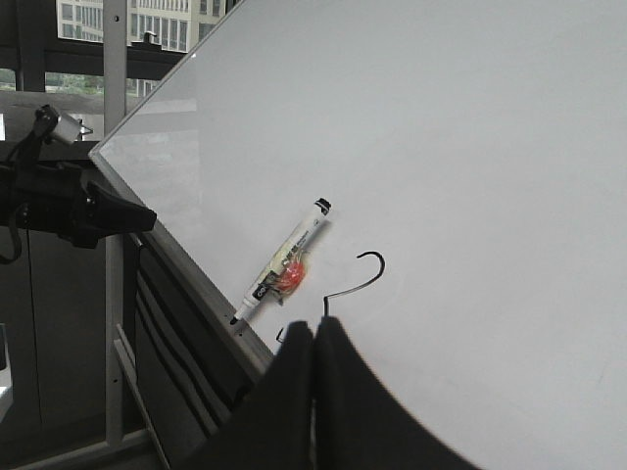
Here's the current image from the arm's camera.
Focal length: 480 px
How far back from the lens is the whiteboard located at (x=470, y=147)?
40.4 cm.
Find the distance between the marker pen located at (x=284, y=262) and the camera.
42.1 cm.
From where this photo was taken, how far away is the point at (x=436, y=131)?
43.7 cm.
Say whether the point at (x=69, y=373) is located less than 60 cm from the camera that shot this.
Nope.
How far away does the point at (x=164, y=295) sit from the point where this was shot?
68.4 cm.
